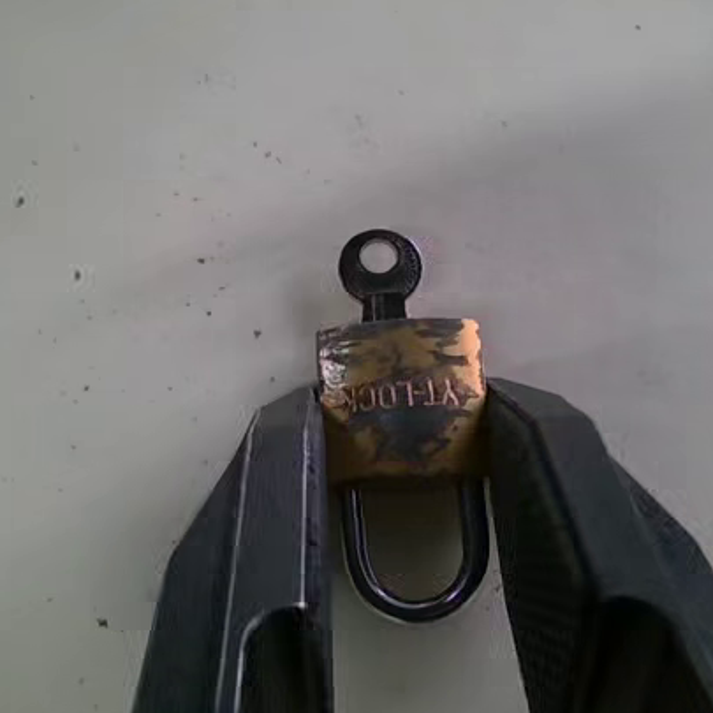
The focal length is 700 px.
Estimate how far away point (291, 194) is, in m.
0.121
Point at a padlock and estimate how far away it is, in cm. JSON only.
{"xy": [402, 377], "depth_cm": 9.3}
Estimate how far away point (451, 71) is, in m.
0.128
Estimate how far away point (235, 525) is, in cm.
6.9
